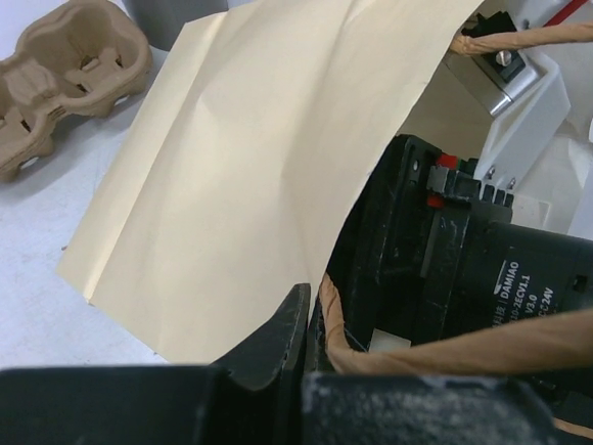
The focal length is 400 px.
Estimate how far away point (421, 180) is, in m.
0.141
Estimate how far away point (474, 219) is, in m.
0.146
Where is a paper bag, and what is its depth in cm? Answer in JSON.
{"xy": [235, 184], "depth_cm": 19.7}
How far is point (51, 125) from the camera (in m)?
0.357
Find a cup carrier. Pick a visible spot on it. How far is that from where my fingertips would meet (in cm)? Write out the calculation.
Where the fingertips would meet: pixel (311, 296), depth ≈ 14.9 cm
Cup carrier: pixel (61, 61), depth ≈ 39.0 cm
Ahead = object depth - fingertip depth = 39.0 - 14.9 = 24.1 cm
Right of the fingertips ≈ -25.3 cm
Down from the fingertips ≈ -20.2 cm
Distance = √(ahead² + right² + down²) = √(24.1² + (-25.3)² + (-20.2)²) = 40.4 cm
